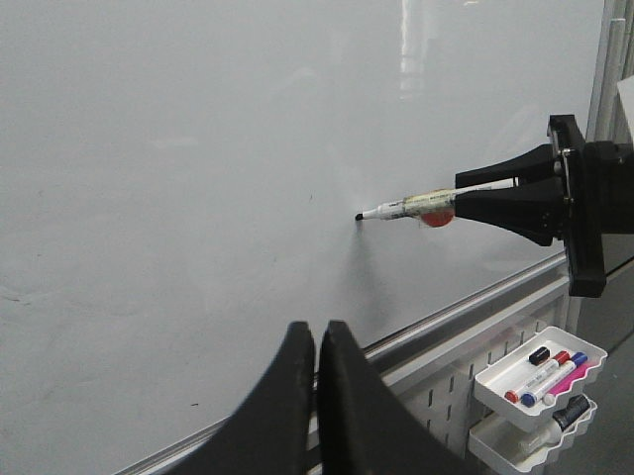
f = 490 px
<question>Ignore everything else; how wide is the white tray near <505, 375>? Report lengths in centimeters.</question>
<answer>approx. 9.9 cm</answer>
